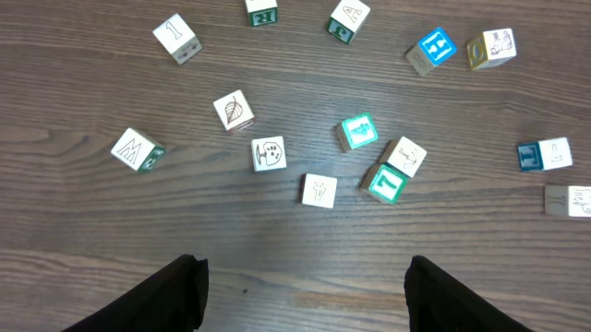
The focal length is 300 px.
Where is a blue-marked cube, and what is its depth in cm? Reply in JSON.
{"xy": [436, 49], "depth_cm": 30.0}
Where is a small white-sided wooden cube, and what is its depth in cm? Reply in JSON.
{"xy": [319, 184], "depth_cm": 28.8}
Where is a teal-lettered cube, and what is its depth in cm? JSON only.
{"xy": [384, 183], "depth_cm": 29.0}
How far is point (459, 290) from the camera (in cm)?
6.9
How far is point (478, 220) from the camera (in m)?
0.324
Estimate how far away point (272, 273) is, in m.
0.311
